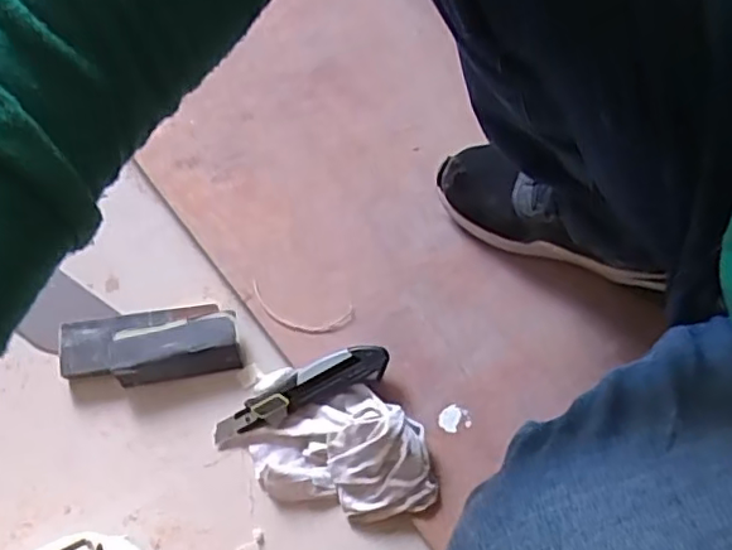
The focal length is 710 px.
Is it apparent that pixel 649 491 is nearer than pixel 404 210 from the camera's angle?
Yes

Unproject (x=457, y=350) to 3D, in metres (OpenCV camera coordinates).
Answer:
(0.087, 0.072, 0.679)

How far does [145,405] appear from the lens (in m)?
0.68

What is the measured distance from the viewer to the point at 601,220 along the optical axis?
22.69 inches

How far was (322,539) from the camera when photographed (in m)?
0.64

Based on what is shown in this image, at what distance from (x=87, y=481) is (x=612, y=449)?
0.54 metres

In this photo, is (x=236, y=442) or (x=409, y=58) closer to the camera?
(x=236, y=442)

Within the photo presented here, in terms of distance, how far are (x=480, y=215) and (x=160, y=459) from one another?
0.38 m

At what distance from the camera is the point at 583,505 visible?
243mm

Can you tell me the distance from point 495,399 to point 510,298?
99 millimetres

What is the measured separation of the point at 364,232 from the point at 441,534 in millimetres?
296

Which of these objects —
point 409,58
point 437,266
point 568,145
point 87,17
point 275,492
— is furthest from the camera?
point 409,58

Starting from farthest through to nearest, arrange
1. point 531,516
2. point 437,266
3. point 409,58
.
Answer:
point 409,58 → point 437,266 → point 531,516

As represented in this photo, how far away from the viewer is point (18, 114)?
0.594ft

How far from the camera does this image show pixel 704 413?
0.29 meters

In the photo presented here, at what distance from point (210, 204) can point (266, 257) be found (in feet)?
0.33

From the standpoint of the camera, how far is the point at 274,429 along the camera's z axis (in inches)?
25.92

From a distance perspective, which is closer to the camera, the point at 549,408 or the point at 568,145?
the point at 568,145

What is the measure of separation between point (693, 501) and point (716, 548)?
17 millimetres

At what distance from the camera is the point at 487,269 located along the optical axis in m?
0.70

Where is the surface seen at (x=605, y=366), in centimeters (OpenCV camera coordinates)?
(22.7, 8.7, 67.7)

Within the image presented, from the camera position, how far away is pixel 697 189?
0.42 m

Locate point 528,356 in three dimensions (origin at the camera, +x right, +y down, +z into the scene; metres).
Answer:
(0.154, 0.077, 0.677)
